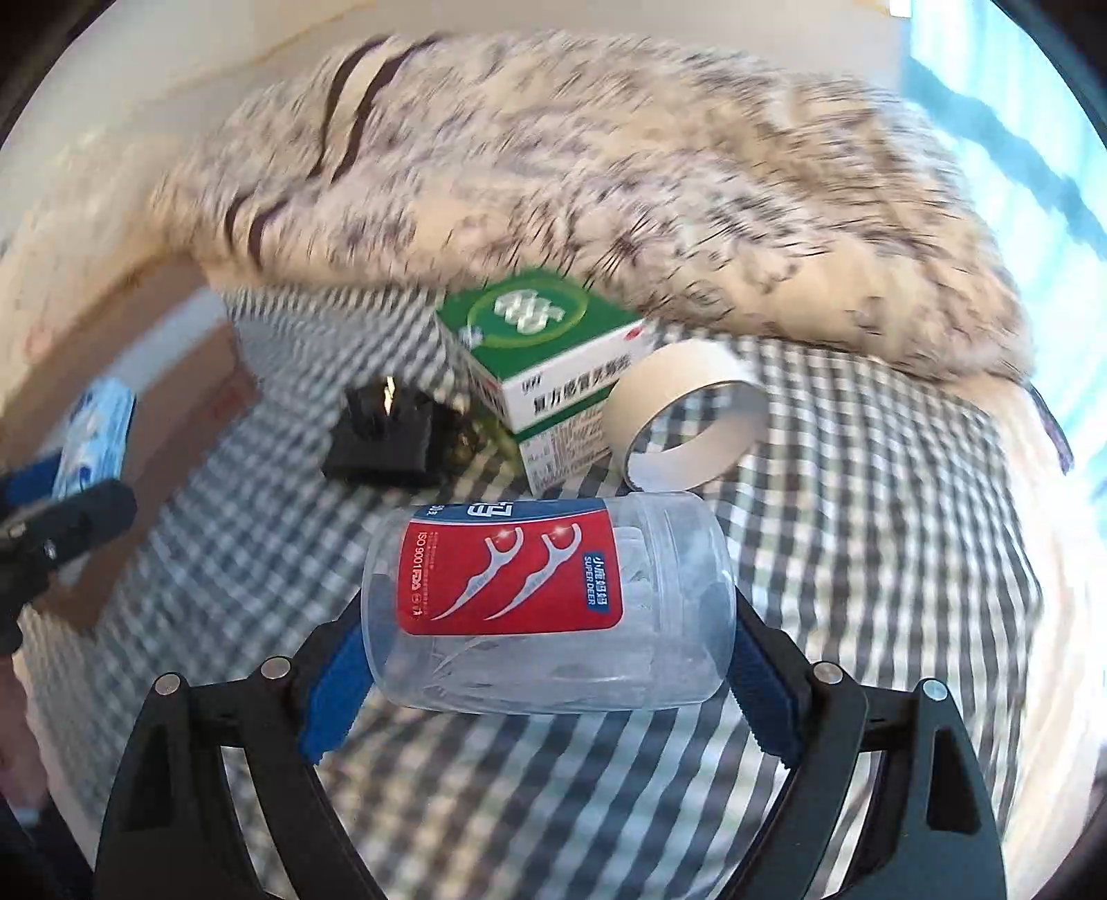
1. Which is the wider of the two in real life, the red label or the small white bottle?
small white bottle
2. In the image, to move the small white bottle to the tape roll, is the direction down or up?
up
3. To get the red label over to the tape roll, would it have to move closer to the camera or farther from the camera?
farther
